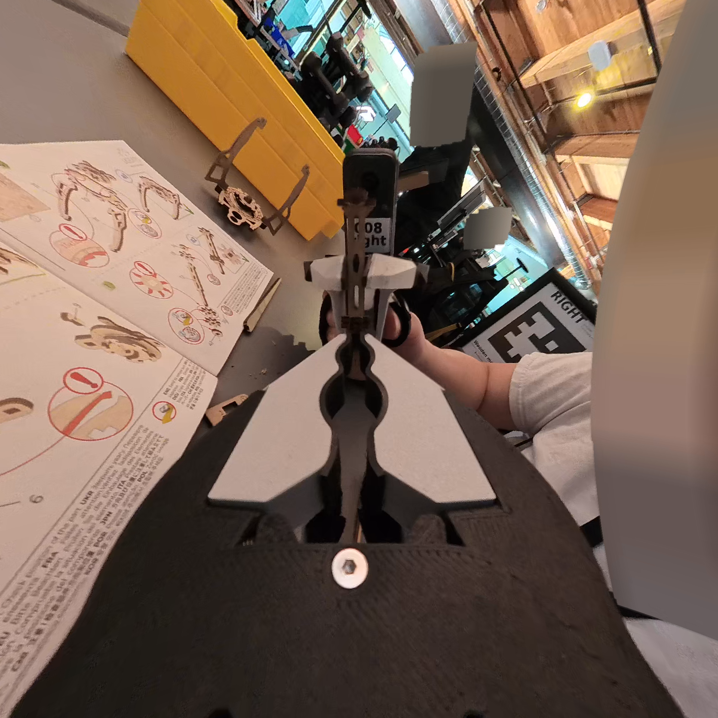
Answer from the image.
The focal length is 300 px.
<question>Distance of the partly built wooden assembly at (x=241, y=202) from camera < 63 cm? Answer yes or no.</question>
<answer>yes</answer>
<question>What depth does the camera see the small gear at (x=353, y=321) at?</question>
<answer>around 14 cm</answer>
<question>How far back from the lens is the yellow bin at (x=233, y=97)?</question>
<answer>around 34 cm</answer>
<question>How far is the yellow bin at (x=233, y=97) away from the thin wooden lever at (x=355, y=268)?</question>
<answer>around 35 cm</answer>
<question>Does the camera see point (x=346, y=257) from a shorter distance than point (x=524, y=380)? Answer yes or no.</question>
<answer>yes</answer>
<question>Would you say point (x=500, y=429) or the thin wooden lever at (x=355, y=268) is farther from the camera?</question>
<answer>point (x=500, y=429)</answer>
<question>Distance between the open instruction booklet at (x=97, y=310) and the partly built wooden assembly at (x=241, y=202) please</question>
<answer>around 22 cm</answer>
<question>How far does the open instruction booklet at (x=97, y=310) lie from the point of view of this shot?</question>
<answer>around 13 cm</answer>
